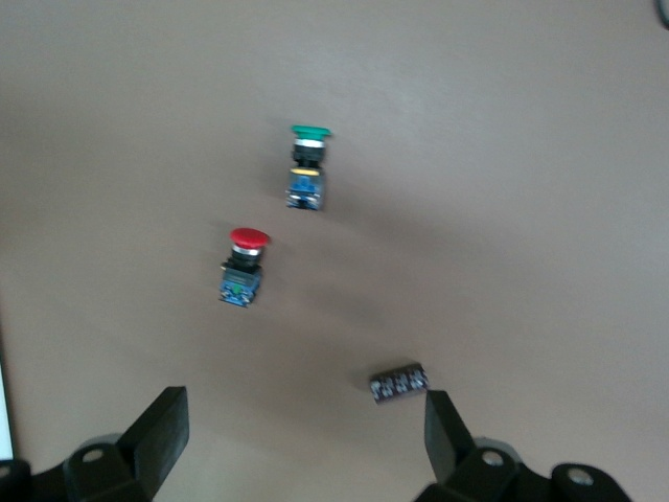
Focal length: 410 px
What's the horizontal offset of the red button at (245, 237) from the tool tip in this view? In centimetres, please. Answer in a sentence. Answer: The off-center distance of the red button at (245, 237) from the gripper centerline is 8.0 cm left.
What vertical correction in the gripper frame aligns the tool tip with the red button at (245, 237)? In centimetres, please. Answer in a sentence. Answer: For the arm to point straight at the red button at (245, 237), its up/down shift in gripper coordinates is 4.6 cm up.
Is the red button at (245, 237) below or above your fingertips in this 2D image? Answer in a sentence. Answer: In the 2D image, the red button at (245, 237) is above the fingertips.
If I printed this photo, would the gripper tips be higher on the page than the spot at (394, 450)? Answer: Yes.
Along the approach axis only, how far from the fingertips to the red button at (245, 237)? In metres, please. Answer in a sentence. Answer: The forward distance from the fingertips along the tool axis to the red button at (245, 237) is 0.255 m.
